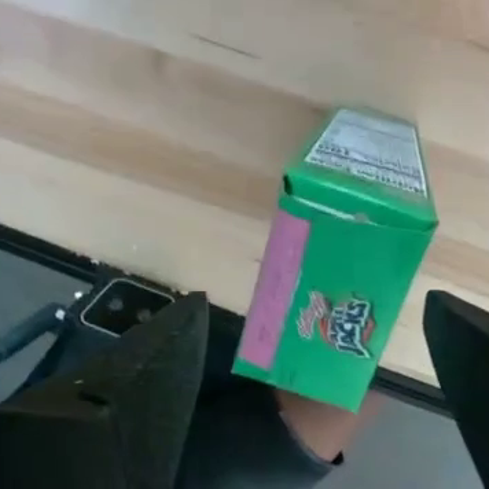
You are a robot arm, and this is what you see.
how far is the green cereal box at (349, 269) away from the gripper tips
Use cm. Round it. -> 2 cm from the fingertips.
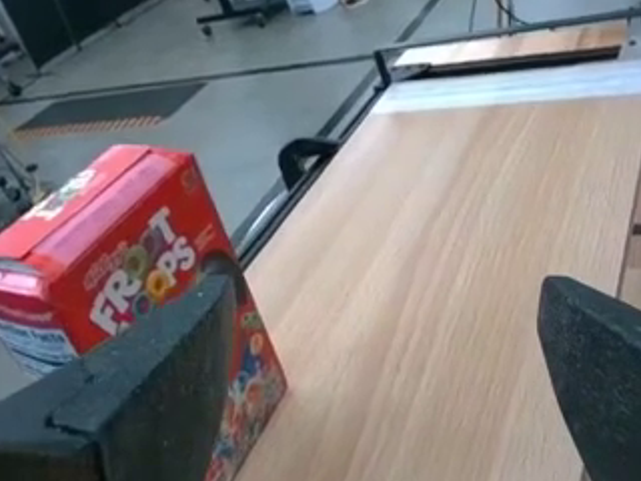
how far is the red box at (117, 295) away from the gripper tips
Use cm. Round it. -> 11 cm from the fingertips.
